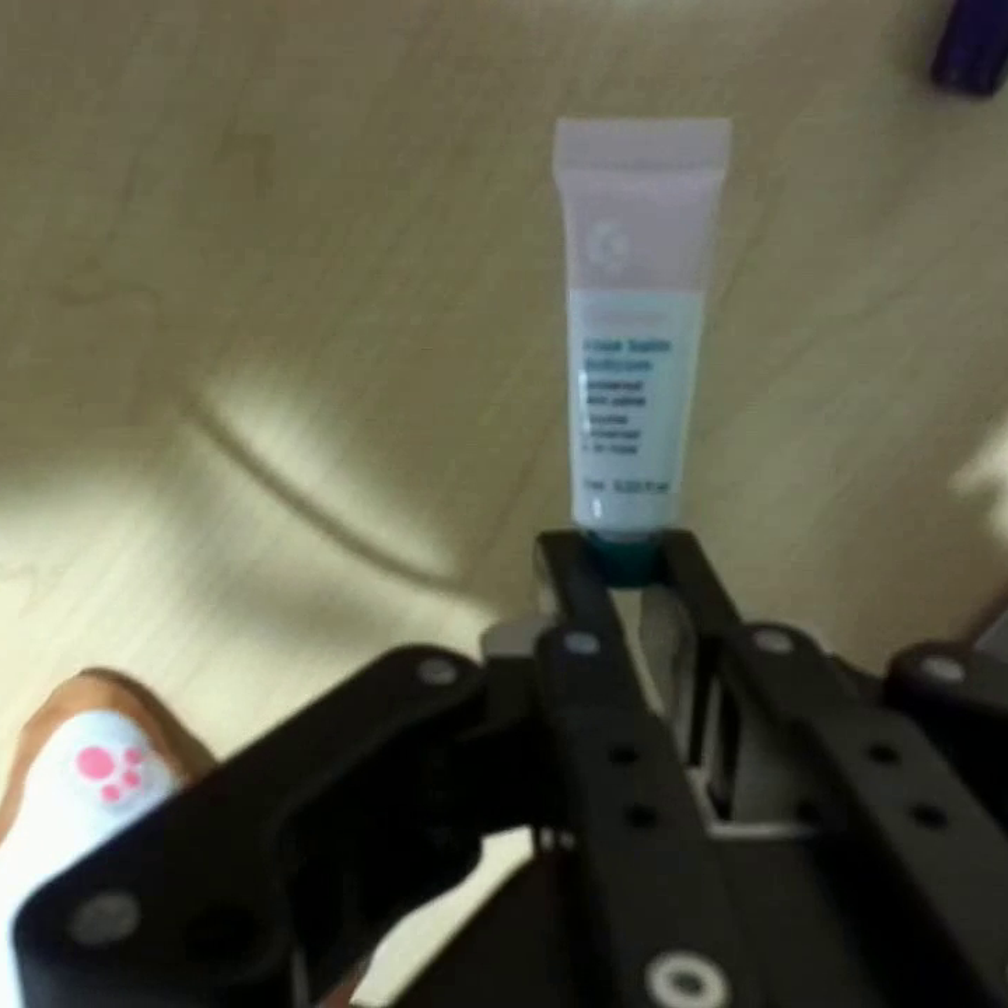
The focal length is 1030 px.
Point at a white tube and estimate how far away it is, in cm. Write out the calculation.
Position in the image: (636, 350)
Opposite edges: (641, 121), (641, 532)
Span in the image = 532 − 121 = 411 px
True span ≈ 6.0 cm
Depth = focal length × true span ÷ span in the image = 1030 × 6.0 ÷ 411 = 15.0 cm
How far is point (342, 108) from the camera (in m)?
0.23
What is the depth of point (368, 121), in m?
0.24
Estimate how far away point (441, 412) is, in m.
0.27
